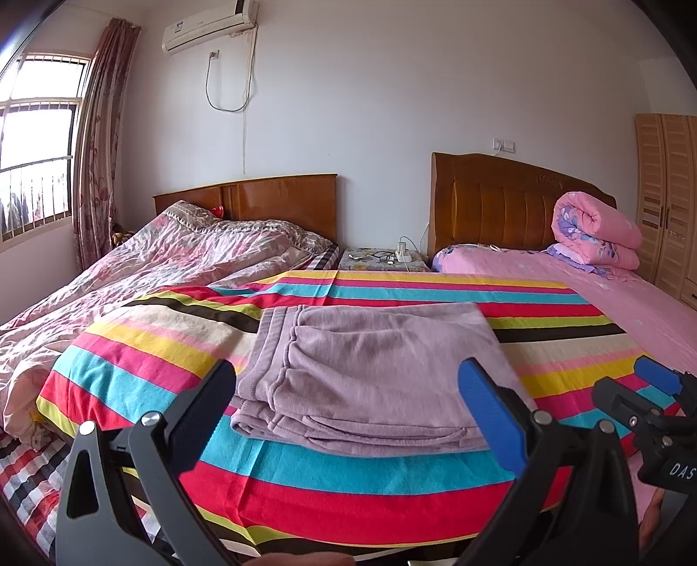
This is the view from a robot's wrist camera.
**Tell me how much more distant point <163, 200> is than point <436, 115>. (Unit: feet)**
0.8 feet.

**Point <436, 115> is how far from point <377, 77>, in feet?**
1.4 feet.

**From this vantage point, how far off is point <377, 77>, in feet?**
4.3 feet.

**How far off is point <530, 402> from point <486, 162>, in feet?**
5.3 feet.

